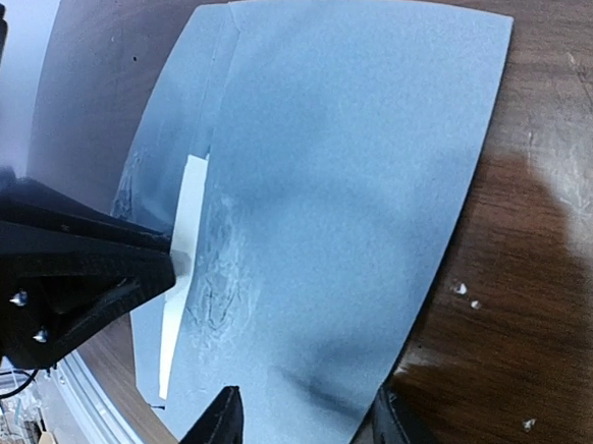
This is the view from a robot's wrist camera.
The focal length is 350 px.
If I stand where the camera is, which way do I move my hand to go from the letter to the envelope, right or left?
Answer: right
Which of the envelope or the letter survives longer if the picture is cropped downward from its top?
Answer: the letter
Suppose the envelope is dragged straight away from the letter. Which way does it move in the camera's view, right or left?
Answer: right
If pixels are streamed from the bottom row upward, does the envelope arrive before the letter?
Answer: no
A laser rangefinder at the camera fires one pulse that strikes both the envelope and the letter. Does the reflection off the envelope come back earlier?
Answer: yes
